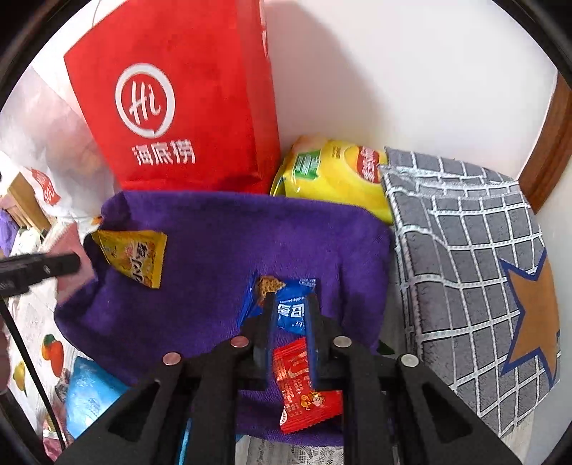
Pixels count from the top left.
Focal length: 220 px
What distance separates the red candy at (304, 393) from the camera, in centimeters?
11.6
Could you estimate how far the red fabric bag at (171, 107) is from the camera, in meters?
0.148
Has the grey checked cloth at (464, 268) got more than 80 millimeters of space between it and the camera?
Yes
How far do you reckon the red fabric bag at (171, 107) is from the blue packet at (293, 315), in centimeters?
20.9
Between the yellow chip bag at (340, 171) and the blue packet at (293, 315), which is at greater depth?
yellow chip bag
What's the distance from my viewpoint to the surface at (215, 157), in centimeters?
19.2
